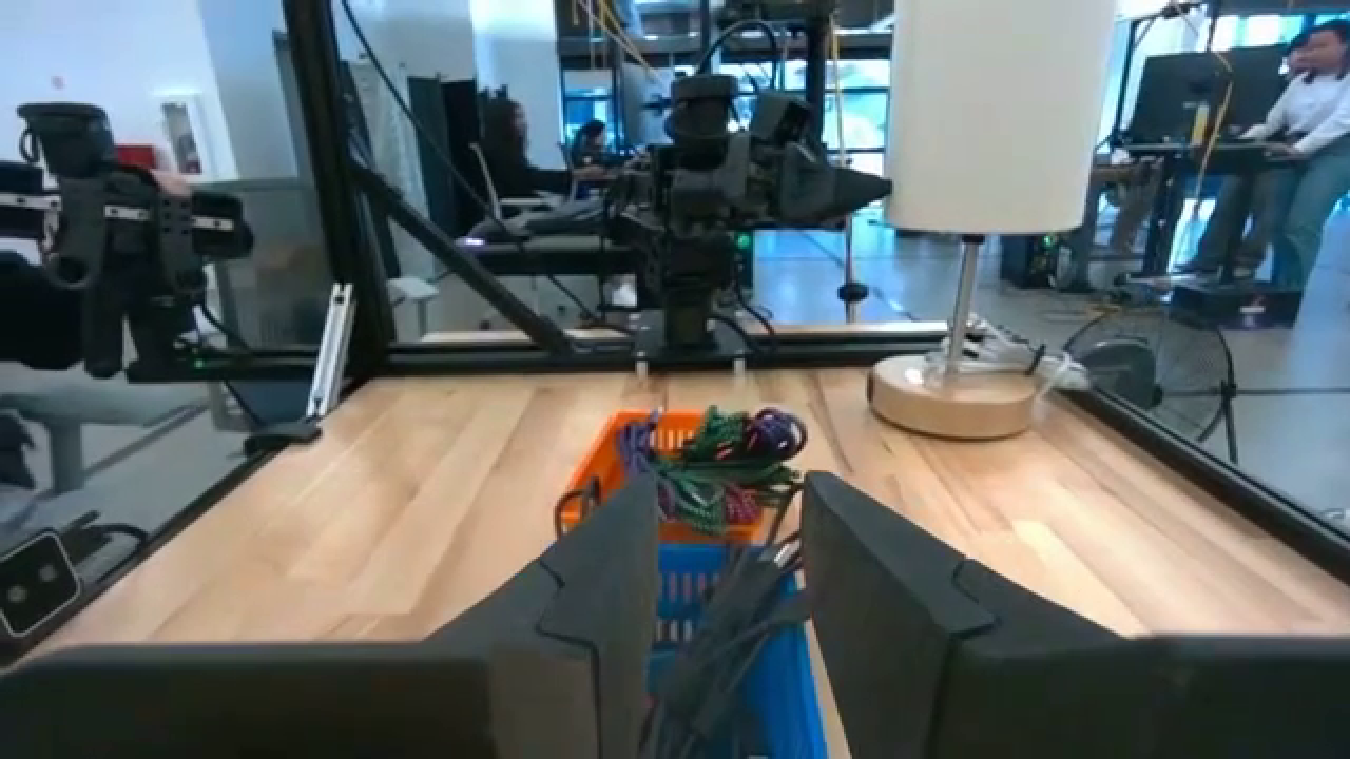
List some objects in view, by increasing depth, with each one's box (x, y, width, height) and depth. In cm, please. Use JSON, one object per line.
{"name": "black cable bundle", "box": [639, 533, 171, 226], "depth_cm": 24.7}
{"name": "blue plastic basket", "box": [648, 544, 179, 215], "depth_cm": 26.1}
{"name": "purple cable bundle", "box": [745, 407, 63, 55], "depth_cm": 34.6}
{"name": "orange plastic basket", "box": [561, 409, 209, 135], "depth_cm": 44.8}
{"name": "purple cable bundle", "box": [616, 411, 59, 108], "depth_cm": 45.3}
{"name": "white table lamp", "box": [869, 0, 247, 439], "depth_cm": 48.2}
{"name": "black computer monitor", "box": [1126, 46, 161, 97], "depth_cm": 405.8}

